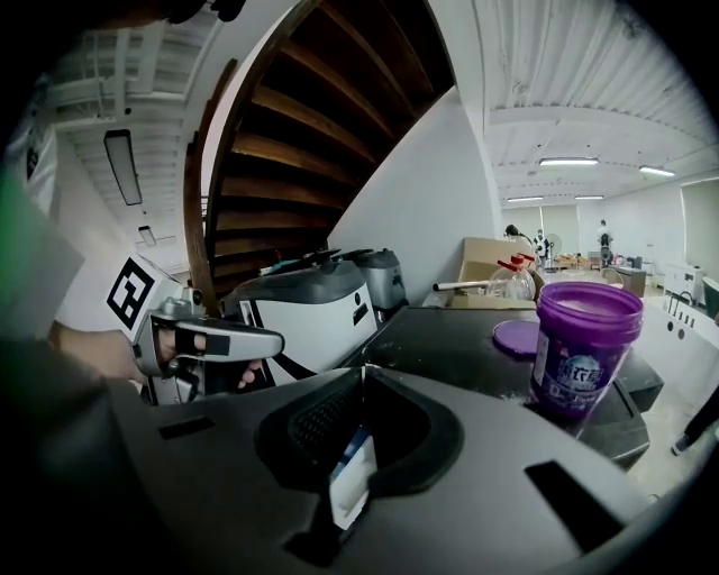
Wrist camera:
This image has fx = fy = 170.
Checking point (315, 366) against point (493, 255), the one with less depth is point (315, 366).
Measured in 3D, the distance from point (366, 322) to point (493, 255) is 111.3 cm.
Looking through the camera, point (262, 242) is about 143.9 cm away.
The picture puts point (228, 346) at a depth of 12.5 cm.
